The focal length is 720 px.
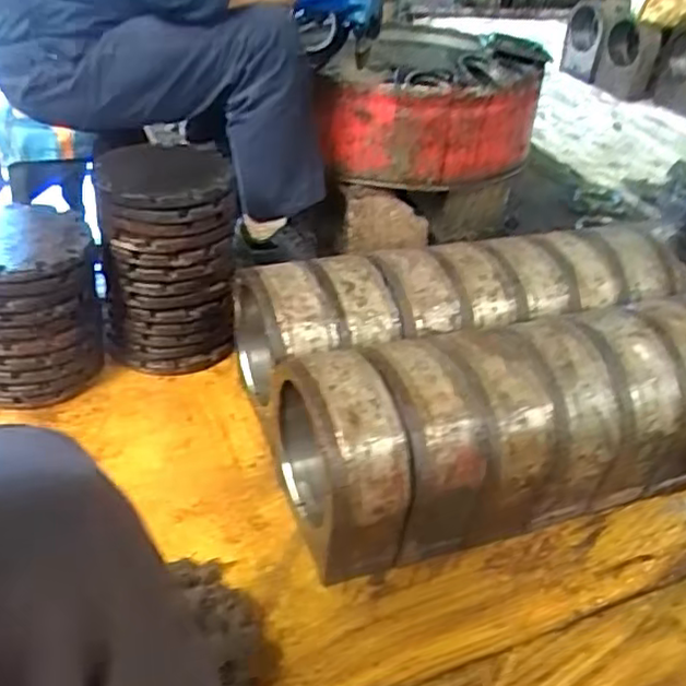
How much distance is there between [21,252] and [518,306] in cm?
68.8

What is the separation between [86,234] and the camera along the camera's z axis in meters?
1.025

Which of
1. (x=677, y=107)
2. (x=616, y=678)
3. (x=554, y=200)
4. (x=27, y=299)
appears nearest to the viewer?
(x=616, y=678)

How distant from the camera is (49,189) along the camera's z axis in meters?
1.267

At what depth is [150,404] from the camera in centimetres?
108.3

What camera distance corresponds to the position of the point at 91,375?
1.096 meters

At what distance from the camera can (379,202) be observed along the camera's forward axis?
1.380 meters

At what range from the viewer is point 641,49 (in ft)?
7.439

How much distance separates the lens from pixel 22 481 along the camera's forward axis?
11.69 inches

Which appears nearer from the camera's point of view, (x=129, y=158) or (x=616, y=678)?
(x=616, y=678)

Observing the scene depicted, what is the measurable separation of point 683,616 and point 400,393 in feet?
1.392

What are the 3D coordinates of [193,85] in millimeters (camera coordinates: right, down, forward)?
(-230, -397, 1109)

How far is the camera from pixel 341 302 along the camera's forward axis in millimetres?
941

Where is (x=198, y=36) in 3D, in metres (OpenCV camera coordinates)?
(-0.216, -0.457, 1.070)

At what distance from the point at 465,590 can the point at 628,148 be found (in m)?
1.649

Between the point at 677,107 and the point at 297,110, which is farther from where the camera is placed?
the point at 677,107

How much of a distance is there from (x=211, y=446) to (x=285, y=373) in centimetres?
24.2

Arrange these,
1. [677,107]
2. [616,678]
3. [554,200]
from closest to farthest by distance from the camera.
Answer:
[616,678]
[554,200]
[677,107]

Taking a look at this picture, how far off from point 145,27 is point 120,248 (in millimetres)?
311

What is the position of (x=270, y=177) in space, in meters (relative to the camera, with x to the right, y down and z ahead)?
(-0.125, -0.284, 1.231)

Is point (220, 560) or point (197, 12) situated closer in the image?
point (220, 560)

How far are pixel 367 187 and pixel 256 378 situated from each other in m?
0.494

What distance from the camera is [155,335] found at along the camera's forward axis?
1.107 m
